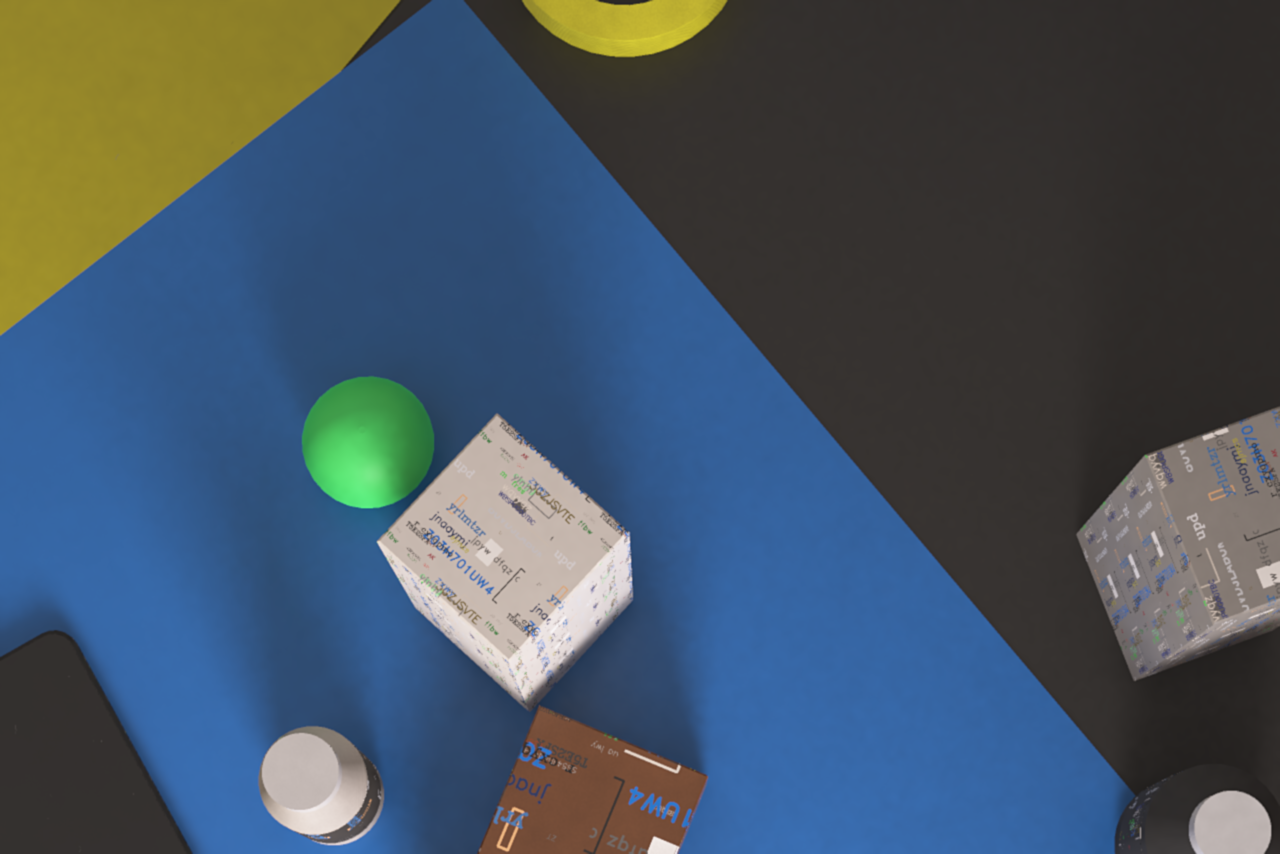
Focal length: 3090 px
Question: Is the point at x=1094, y=77 or is the bottle @ x=321, y=786 the farther one from the camera?
Answer: point at x=1094, y=77

Question: Is the point at x=614, y=240 or is the box @ x=512, y=562 the farther one from the camera?
Answer: point at x=614, y=240

Question: Give me the depth of the point at x=560, y=411. In m, please. No need to be exact.
Answer: 1.4

Question: how about the point at x=1166, y=434, is it farther than 2 m from the camera
Answer: no

